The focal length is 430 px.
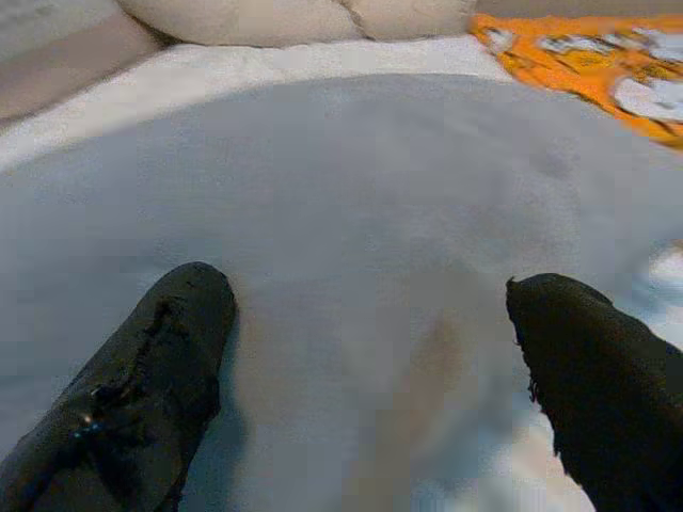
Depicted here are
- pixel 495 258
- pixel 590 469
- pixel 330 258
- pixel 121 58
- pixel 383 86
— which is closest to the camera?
pixel 590 469

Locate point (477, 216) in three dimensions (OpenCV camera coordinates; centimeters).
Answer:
(4.6, -1.3, 14.6)

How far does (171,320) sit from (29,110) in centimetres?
73.9

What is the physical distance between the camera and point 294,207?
0.420 feet

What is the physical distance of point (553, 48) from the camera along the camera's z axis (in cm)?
77.4

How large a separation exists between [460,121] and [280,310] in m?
0.12

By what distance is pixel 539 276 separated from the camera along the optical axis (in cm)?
9.8

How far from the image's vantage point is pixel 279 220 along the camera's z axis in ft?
0.41

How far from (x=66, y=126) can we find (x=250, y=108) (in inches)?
22.62

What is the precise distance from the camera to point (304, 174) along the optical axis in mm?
137

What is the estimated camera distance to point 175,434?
2.66 inches

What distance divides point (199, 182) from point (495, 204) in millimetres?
100

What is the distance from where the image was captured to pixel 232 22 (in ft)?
2.95

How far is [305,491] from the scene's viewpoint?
0.10 metres

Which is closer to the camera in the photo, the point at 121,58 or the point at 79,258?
the point at 79,258

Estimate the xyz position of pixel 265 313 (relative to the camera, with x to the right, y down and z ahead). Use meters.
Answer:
(-0.019, 0.015, 0.110)

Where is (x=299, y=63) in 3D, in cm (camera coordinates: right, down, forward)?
(-8.0, -35.7, 80.6)

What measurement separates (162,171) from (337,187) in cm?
5.6

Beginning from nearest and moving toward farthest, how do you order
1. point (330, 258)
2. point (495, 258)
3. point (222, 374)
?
1. point (222, 374)
2. point (330, 258)
3. point (495, 258)

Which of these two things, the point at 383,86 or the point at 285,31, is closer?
the point at 383,86

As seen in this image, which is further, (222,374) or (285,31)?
(285,31)

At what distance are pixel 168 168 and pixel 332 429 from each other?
0.09 m

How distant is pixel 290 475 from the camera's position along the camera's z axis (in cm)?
9.5
